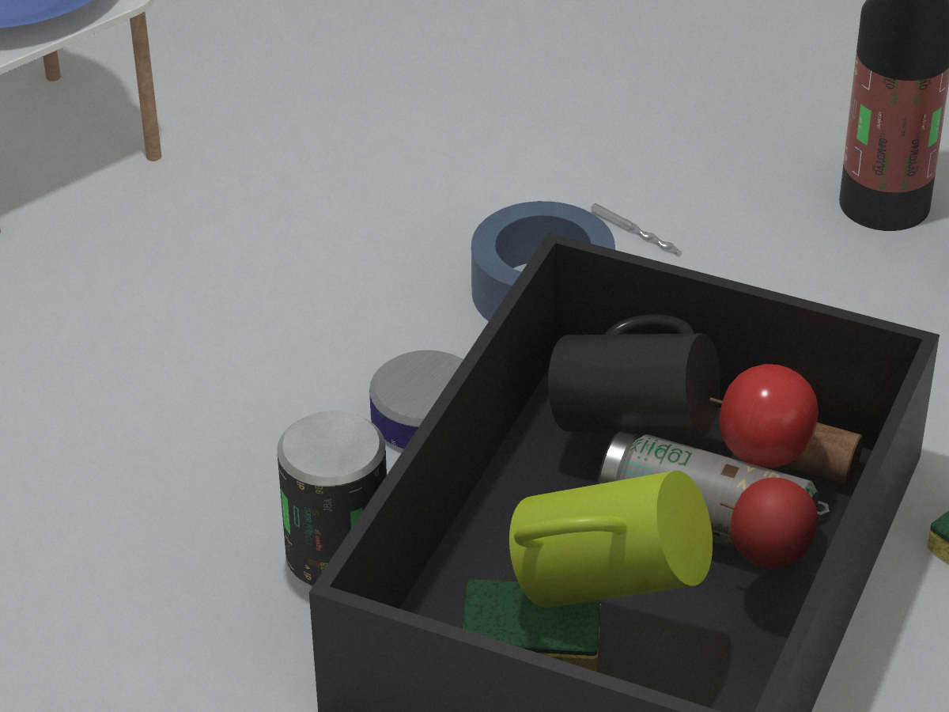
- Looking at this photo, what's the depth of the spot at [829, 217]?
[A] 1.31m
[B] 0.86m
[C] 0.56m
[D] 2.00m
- [D]
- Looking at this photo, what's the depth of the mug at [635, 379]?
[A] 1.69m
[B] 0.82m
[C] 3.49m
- [A]
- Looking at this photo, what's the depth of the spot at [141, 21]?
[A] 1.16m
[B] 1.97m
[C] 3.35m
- [B]
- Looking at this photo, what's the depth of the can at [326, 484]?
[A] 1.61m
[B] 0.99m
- [A]
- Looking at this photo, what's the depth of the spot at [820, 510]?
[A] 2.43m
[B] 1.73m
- [B]
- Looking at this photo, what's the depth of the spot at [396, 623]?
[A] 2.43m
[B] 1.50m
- [B]
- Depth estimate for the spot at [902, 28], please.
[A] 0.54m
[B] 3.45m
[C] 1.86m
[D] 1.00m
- [C]
